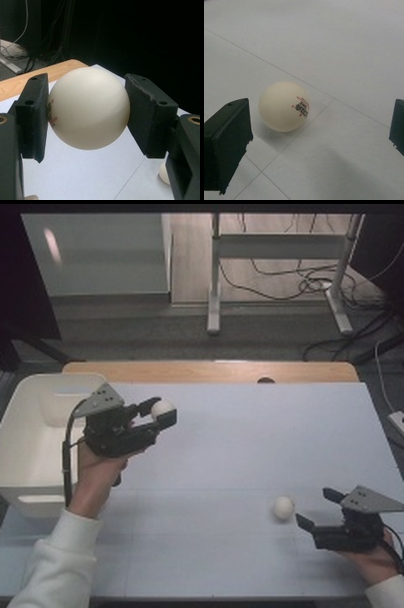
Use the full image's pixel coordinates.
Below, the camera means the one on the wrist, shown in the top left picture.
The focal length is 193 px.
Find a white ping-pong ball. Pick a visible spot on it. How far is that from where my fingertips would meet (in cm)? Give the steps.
Where the fingertips would meet: at (82, 97), depth ~ 10.8 cm
White ping-pong ball: at (88, 106), depth ~ 9.5 cm
Ahead = object depth - fingertip depth = 9.5 - 10.8 = -1.3 cm
Right of the fingertips ~ 0.3 cm
Down from the fingertips ~ 0.5 cm
Total distance = sqrt(ahead**2 + right**2 + down**2) = sqrt((-1.3)**2 + 0.3**2 + 0.5**2) = 1.4 cm
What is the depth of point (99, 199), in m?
0.287
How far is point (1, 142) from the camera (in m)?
0.065
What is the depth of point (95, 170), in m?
0.328
